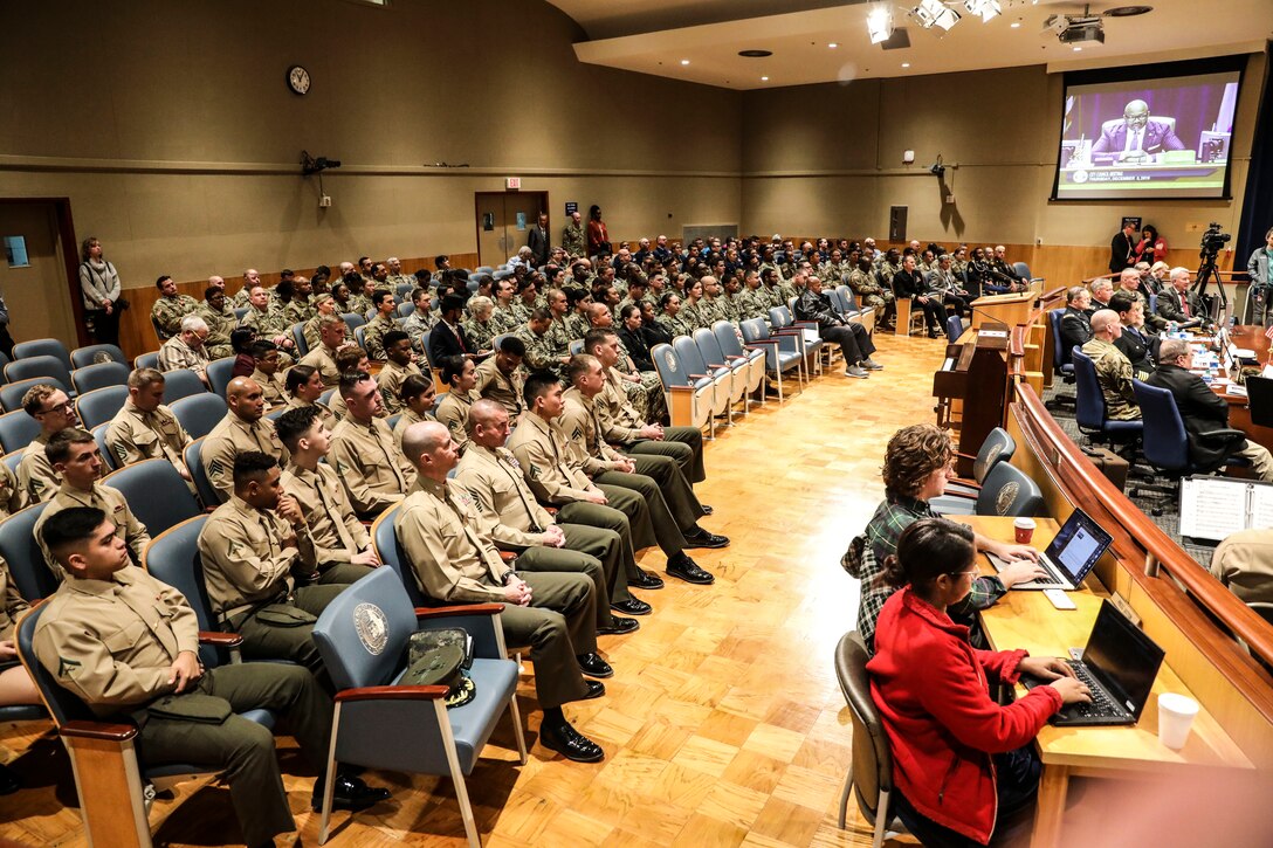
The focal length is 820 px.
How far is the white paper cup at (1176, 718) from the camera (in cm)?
191.2
